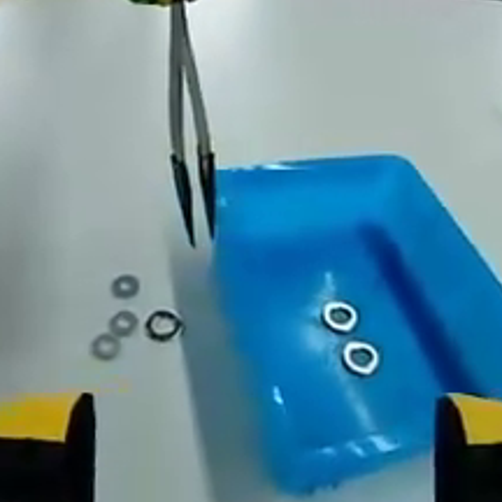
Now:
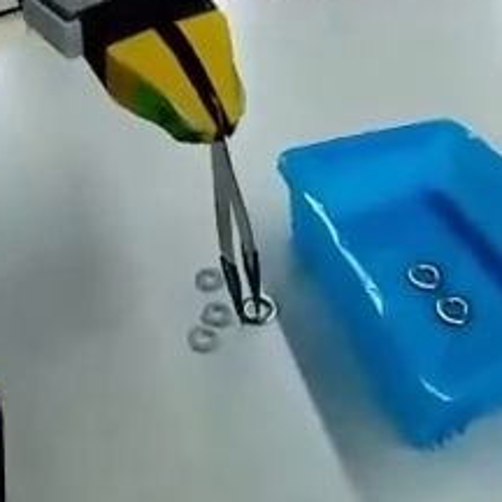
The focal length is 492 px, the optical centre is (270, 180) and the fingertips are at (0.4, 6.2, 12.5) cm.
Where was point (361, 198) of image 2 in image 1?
[293, 227]
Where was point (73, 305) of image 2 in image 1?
out of view
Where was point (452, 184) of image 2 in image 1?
[392, 223]
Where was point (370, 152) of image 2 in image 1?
[312, 180]
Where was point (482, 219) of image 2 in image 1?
[414, 265]
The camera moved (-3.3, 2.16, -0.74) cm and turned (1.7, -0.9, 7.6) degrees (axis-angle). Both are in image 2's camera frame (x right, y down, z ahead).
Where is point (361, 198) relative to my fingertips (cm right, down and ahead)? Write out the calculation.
Match in image 1: (293, 227)
Lens distortion: small
With the camera's turn undone = (293, 227) rotated by (-1.7, 0.9, -7.6) degrees = (308, 238)
Parallax in x = 308 - 361 = -53 px
Pixels from centre = 308 - 270 = 38 px
Depth = (focal length · move right - pixels from centre · move ahead) / parallax = (492 · (-3.3) - 38 · (-0.74)) / (-53) = (-1623.6 - (-28.12)) / (-53) = -1595.48 / (-53) = 30.1 cm
Right of the camera = (x - centre x) · depth / focal length = (361 - 270) · 30.1 / 492 = 5.6 cm
Down from the camera = (y - centre y) · depth / focal length = (198 - 180) · 30.1 / 492 = 1.1 cm
Offset = (right, down, depth) - fingertips = (5.6, 1.1, 30.1) - (0.4, 6.2, 12.5) = (5.2, -5.1, 17.6) cm
Between the fingers? no
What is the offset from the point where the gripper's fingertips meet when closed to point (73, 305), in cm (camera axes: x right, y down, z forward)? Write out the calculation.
Match in image 1: out of view, so can't triangulate
Depth by eye ≈ 25.1 cm
Right of the camera ≈ -10.9 cm
Down from the camera ≈ 6.9 cm
Offset = (right, down, depth) - fingertips = (-10.9, 6.9, 25.1) - (0.4, 6.2, 12.5) = (-11.3, 0.7, 12.6) cm
Between the fingers? no
